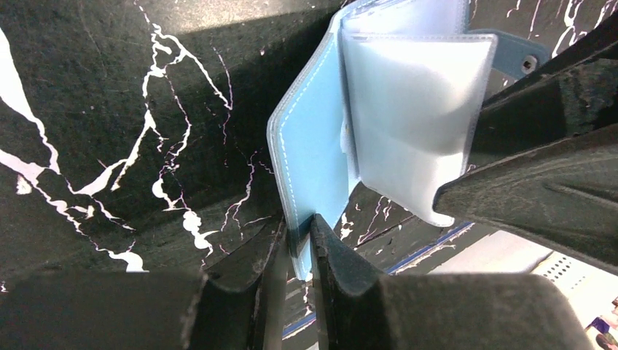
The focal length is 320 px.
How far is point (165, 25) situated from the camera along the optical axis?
106mm

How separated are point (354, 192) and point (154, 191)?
125 millimetres

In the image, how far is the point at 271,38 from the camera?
127mm

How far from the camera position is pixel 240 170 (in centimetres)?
15.5

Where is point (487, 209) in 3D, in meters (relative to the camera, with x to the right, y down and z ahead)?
(0.067, 0.011, 0.114)

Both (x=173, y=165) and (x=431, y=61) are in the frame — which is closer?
(x=431, y=61)

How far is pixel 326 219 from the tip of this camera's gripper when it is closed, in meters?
0.020

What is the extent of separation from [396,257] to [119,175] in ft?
0.862

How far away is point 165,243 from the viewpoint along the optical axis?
6.12 inches

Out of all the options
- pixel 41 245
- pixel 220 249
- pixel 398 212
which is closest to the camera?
pixel 41 245

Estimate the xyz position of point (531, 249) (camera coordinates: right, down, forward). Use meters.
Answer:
(0.445, 0.138, 0.607)

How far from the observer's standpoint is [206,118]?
0.131 meters

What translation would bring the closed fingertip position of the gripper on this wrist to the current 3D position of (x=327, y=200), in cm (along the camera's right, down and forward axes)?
(1.5, -0.7, 1.1)

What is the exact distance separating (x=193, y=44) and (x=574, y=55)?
0.143 m

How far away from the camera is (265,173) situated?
16.4cm

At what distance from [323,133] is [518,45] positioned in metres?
0.119

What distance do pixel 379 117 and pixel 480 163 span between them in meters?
0.053

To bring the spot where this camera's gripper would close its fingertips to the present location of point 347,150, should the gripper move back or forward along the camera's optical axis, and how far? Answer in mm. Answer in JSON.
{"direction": "forward", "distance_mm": 24}

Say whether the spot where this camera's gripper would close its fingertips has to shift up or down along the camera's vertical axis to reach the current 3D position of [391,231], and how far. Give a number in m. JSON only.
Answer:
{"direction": "down", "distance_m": 0.029}

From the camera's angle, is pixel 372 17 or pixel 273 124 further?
pixel 372 17

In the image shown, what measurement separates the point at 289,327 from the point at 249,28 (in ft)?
0.797

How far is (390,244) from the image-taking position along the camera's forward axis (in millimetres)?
292

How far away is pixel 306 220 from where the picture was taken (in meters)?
0.140

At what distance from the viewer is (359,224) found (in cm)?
23.9

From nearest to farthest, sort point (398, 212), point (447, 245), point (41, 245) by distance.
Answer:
point (41, 245), point (398, 212), point (447, 245)

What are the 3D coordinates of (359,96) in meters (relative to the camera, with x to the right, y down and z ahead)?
(0.026, -0.038, 0.148)

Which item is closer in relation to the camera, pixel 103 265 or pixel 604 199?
pixel 604 199
